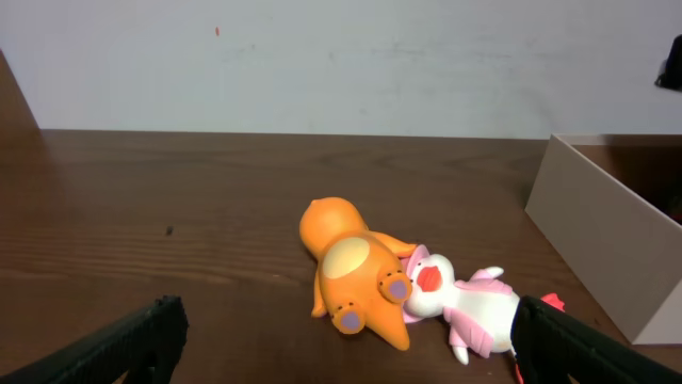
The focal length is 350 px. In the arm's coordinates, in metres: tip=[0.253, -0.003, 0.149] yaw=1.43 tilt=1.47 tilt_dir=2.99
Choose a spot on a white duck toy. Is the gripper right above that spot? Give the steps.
White duck toy: pixel (476, 303)
Going straight down, the gripper lands: below the picture
Error right in the picture ≈ 0.103 m
Error up in the picture ≈ 0.112 m
Picture right, in the arm's axes = (cos(yaw), sin(yaw)) = (cos(1.43), sin(1.43)) = (0.140, 0.990)
Picture up, in the arm's axes = (-sin(yaw), cos(yaw)) = (-0.990, 0.140)
Move = error right × picture right + error up × picture up = 0.103 × (0.140, 0.990) + 0.112 × (-0.990, 0.140) = (-0.096, 0.118) m
New position = tip + move = (0.253, -0.003) + (-0.096, 0.118) = (0.157, 0.115) m
Length of the move = √((-0.096)² + 0.118²) = 0.152 m
Lined up (within 0.02 m)? 0.152 ≥ 0.02, so no
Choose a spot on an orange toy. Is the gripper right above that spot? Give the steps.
Orange toy: pixel (363, 286)
Going straight down, the gripper lands: below the picture
Error right in the picture ≈ 0.018 m
Error up in the picture ≈ 0.111 m
Picture right, in the arm's axes = (cos(yaw), sin(yaw)) = (cos(1.43), sin(1.43)) = (0.140, 0.990)
Picture up, in the arm's axes = (-sin(yaw), cos(yaw)) = (-0.990, 0.140)
Move = error right × picture right + error up × picture up = 0.018 × (0.140, 0.990) + 0.111 × (-0.990, 0.140) = (-0.107, 0.033) m
New position = tip + move = (0.253, -0.003) + (-0.107, 0.033) = (0.146, 0.030) m
Length of the move = √((-0.107)² + 0.033²) = 0.112 m
Lined up (within 0.02 m)? 0.112 ≥ 0.02, so no
